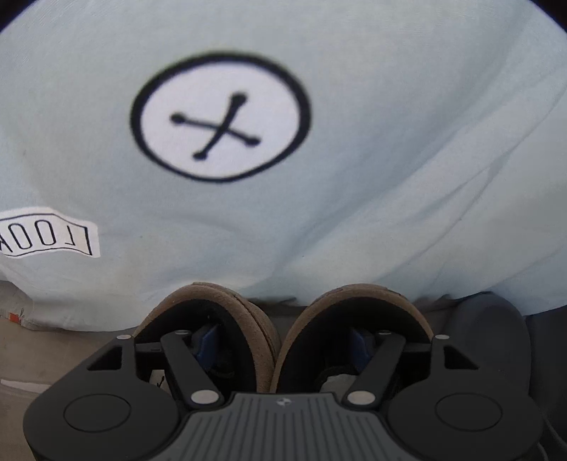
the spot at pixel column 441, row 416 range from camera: 2 inches
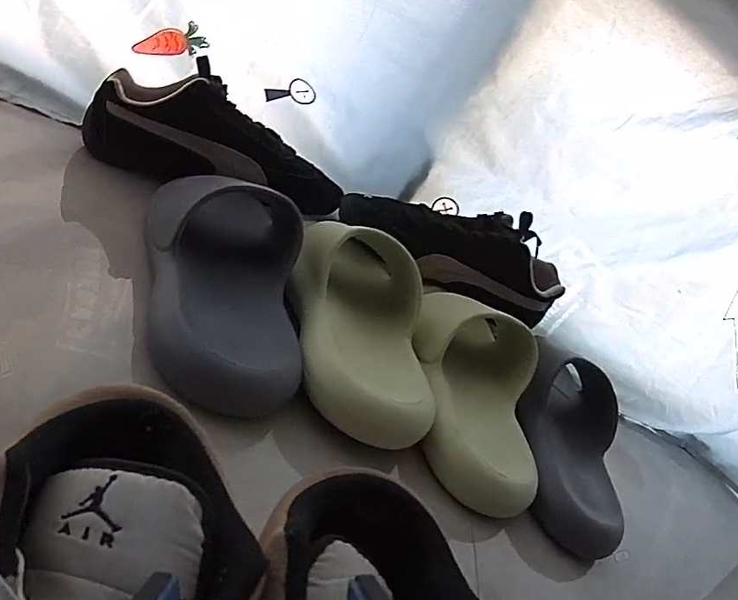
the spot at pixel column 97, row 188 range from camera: 20 inches
